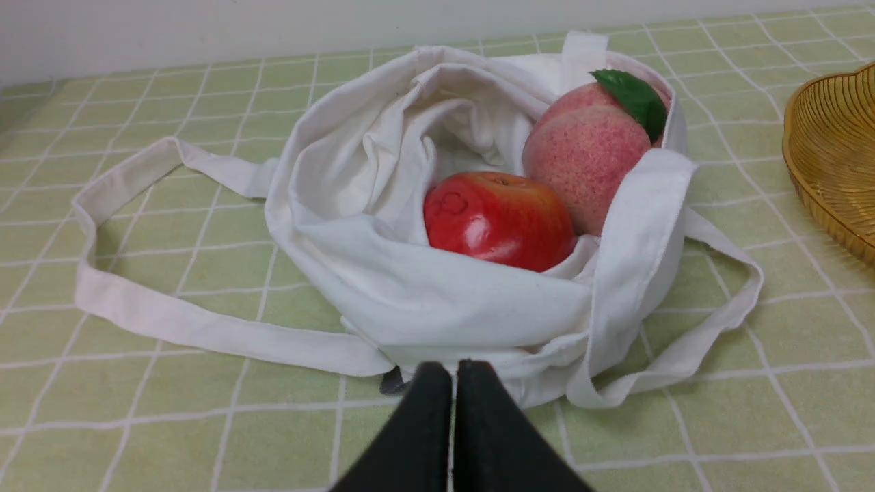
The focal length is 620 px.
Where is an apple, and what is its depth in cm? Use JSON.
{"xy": [499, 221], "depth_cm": 25.2}
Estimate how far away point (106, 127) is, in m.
0.487
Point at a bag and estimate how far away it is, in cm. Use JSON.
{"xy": [438, 301], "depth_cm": 23.1}
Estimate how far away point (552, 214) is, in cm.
26.6
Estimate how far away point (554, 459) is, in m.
0.081
